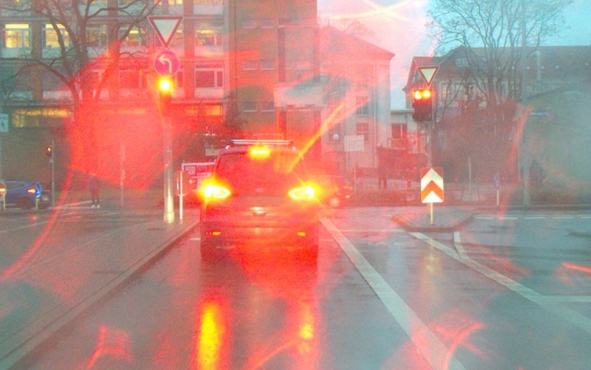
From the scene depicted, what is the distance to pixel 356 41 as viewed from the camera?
25236mm

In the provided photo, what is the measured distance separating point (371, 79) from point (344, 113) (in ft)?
10.8

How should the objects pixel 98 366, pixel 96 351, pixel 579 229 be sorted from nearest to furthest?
1. pixel 98 366
2. pixel 96 351
3. pixel 579 229

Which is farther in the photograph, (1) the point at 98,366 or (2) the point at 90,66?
(2) the point at 90,66

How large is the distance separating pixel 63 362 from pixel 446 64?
52.5 feet

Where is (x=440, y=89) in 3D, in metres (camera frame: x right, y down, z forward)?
(3.78, -2.37, 25.23)

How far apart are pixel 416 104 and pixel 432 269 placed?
362 centimetres

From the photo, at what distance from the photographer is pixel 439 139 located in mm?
25296

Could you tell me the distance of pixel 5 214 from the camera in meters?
38.2

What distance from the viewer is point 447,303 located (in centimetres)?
2207

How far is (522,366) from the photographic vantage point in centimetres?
2148

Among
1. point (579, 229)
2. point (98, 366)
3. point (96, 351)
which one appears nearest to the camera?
point (98, 366)

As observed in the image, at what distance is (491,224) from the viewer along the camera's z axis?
22.0 m

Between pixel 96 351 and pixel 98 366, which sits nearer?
pixel 98 366

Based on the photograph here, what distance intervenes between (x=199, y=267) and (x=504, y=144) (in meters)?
9.93

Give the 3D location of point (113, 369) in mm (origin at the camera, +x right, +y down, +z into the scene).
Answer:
(-1343, 1293, 7201)

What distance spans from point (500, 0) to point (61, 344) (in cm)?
1613

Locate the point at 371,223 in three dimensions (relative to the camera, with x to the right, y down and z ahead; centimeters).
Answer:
(176, 84, 2231)

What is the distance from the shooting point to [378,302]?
2216 centimetres

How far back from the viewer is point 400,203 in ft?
73.0

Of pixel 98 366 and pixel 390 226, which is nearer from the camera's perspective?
pixel 98 366

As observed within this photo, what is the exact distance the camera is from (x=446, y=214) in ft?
72.6

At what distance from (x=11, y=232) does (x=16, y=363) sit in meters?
32.7
